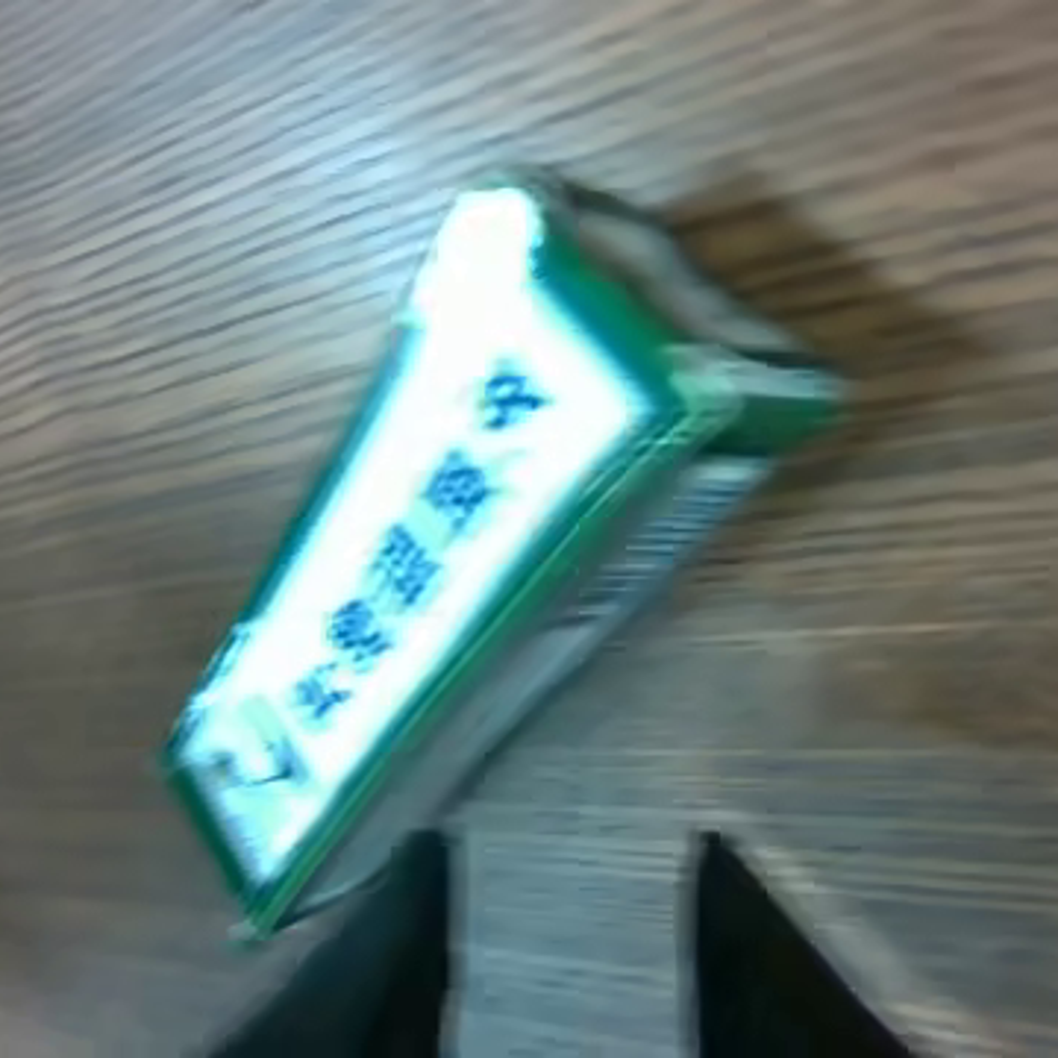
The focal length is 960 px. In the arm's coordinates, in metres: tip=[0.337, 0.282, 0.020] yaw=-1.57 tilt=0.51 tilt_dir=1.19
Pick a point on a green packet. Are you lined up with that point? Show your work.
Green packet: pixel (589, 407)
Spot straight below the gripper: (680, 748)
Error right in the picture ≈ 0.003 m
Error up in the picture ≈ 0.047 m
Picture right, in the arm's axes = (cos(yaw), sin(yaw)) = (cos(-1.57), sin(-1.57)) = (0.001, -1.000)
Picture up, in the arm's axes = (-sin(yaw), cos(yaw)) = (1.000, 0.001)
Move = error right × picture right + error up × picture up = 0.003 × (0.001, -1.000) + 0.047 × (1.000, 0.001) = (0.047, -0.003) m
Target = tip + move = (0.337, 0.282) + (0.047, -0.003) = (0.384, 0.279) m
Length of the move = √(0.047² + (-0.003)²) = 0.047 m
Lined up (within 0.02 m)? 0.047 ≥ 0.02, so no
